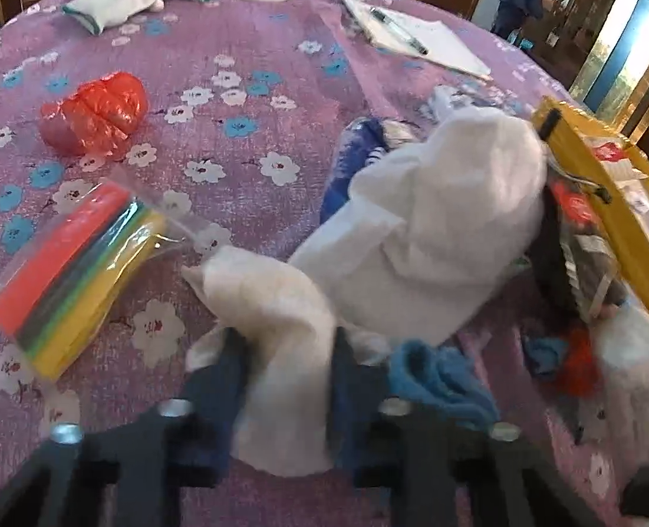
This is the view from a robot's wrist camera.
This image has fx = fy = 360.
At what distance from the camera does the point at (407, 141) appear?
0.155 m
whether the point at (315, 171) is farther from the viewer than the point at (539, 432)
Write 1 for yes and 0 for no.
1
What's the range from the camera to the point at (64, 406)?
0.098 m
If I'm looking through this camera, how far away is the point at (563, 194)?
0.120 m
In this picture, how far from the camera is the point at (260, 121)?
0.215 m
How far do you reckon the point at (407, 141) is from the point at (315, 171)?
0.062 m
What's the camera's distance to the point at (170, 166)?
0.174 m
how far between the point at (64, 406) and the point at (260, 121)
0.192 m
